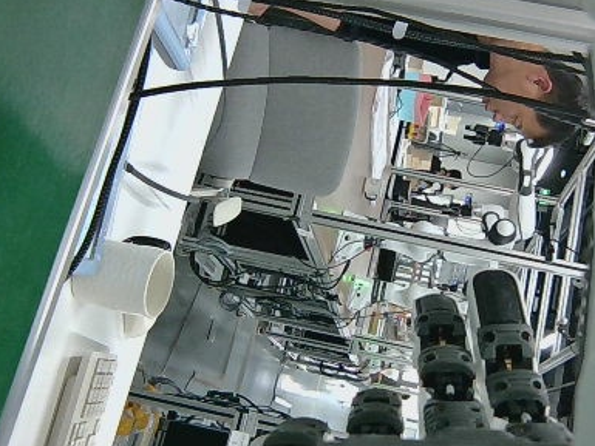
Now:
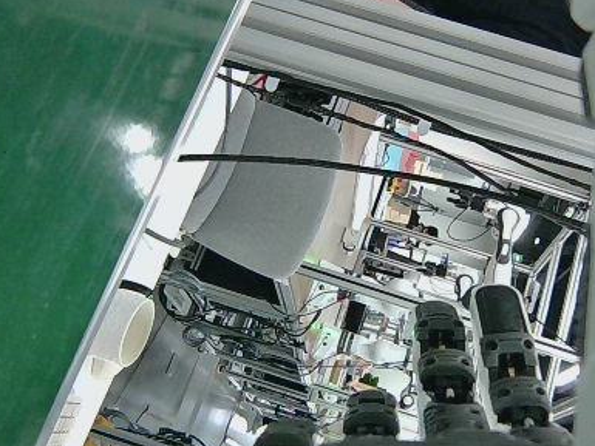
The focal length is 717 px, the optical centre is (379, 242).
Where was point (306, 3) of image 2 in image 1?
out of view
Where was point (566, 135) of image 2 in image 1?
[542, 18]
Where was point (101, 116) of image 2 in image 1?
[36, 6]
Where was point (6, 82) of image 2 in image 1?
out of view
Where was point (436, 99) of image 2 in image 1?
out of view
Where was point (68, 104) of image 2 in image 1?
out of view
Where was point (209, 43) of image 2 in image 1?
out of view
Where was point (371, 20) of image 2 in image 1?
out of view
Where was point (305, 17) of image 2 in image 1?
out of view
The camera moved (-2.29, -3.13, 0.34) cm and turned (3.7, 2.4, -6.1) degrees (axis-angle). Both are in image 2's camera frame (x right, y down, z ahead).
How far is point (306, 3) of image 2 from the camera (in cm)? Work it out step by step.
In image 1: out of view, so can't triangulate
Estimated depth ≈ 46.9 cm
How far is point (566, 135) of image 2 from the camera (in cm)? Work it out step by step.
In image 1: (542, 18)
Lens distortion: small
Corrected for the turn = (542, 18) rotated by (-3.7, -2.4, 6.1) degrees = (528, 86)
Parallax in y = 86 − 135 = -49 px
Pixels from centre = 86 − 242 = -156 px
Depth = (focal length × move down − pixels from centre × move ahead) ÷ parallax = (717 × (-3.13) − (-156) × 0.34) ÷ (-49) = (-2244.21 − (-53.04)) ÷ (-49) = -2191.17 ÷ (-49) = 44.7 cm
